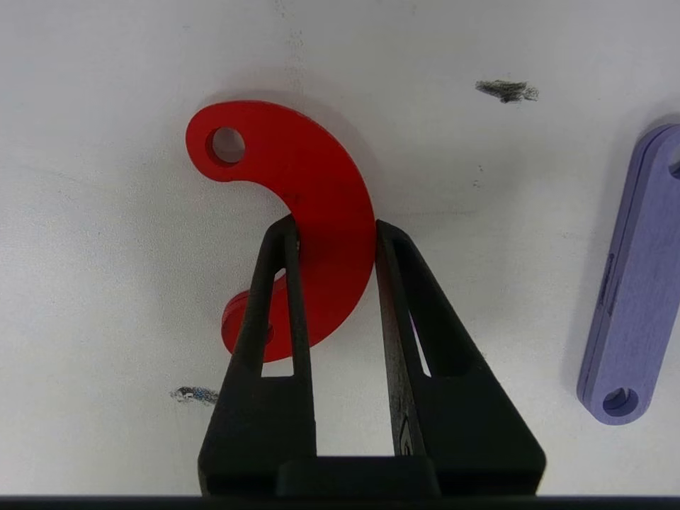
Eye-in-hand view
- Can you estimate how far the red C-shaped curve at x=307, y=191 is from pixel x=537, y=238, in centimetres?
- 6.9 cm
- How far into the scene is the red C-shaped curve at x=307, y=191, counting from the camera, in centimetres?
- 11.1 cm
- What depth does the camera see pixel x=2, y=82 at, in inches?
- 4.4 in
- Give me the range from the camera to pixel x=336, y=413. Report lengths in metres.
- 0.148 m
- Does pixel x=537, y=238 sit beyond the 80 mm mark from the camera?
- Yes
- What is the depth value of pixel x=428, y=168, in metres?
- 0.126 m
